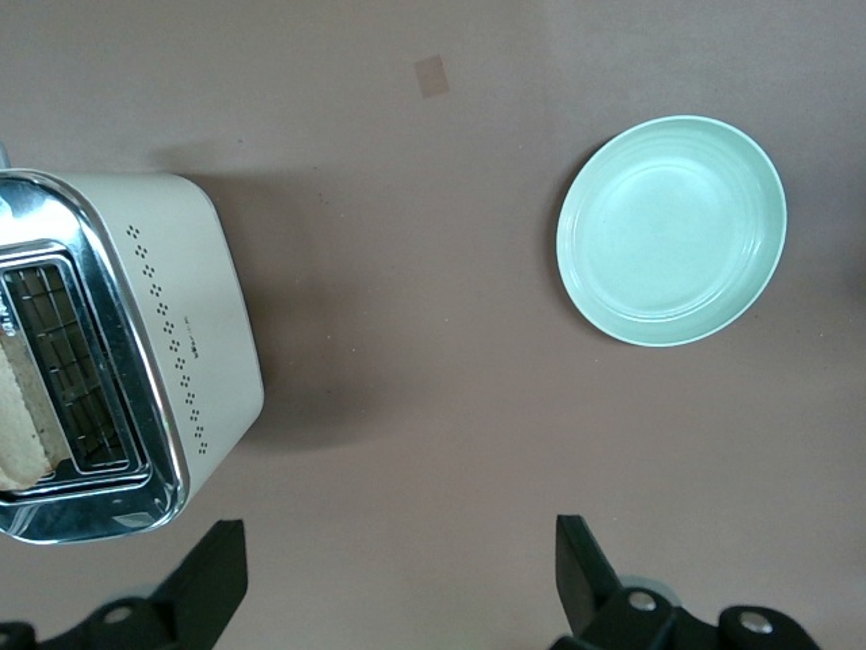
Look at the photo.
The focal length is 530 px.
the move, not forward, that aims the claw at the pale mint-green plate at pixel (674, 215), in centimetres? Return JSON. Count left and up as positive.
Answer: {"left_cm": -22.2, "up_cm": 13.8}
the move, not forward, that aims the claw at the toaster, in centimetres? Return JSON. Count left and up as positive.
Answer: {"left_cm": 18.2, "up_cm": 2.8}
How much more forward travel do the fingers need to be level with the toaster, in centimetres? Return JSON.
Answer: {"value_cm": 16.5}
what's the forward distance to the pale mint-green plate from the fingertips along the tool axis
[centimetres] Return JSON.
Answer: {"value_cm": 31.7}
